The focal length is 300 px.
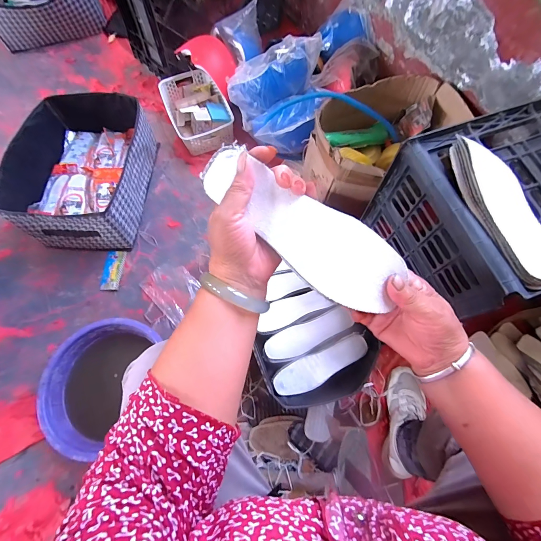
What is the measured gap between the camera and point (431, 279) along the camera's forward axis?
0.512 metres

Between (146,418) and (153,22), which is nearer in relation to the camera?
(146,418)

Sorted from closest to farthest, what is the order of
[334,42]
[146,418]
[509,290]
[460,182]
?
[146,418] < [509,290] < [460,182] < [334,42]

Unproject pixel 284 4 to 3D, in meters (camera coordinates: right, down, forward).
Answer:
(0.062, -1.177, 1.315)

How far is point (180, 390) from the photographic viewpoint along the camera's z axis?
256 mm

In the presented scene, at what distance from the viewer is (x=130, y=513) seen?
0.210 metres

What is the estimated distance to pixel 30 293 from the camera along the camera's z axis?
86.6 centimetres

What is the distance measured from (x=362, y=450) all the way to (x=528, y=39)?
0.941 m

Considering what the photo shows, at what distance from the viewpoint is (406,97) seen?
863 mm

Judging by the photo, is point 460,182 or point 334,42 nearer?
point 460,182

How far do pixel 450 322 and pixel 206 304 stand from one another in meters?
0.230

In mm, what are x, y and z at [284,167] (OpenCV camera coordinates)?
(12, -93, 268)

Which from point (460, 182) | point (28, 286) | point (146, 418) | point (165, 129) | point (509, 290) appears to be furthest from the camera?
point (165, 129)

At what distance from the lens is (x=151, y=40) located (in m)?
1.028

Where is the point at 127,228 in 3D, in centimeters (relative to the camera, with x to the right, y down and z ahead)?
(-40.6, -12.0, 84.0)

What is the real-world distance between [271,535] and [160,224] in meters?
0.860

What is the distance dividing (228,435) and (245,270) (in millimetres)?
157

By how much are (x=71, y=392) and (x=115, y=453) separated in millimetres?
583

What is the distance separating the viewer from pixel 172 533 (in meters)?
0.216

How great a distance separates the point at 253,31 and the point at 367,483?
1386mm

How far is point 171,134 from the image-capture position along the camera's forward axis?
1.088 m

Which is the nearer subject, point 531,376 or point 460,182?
point 460,182

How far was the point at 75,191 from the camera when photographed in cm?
90.1
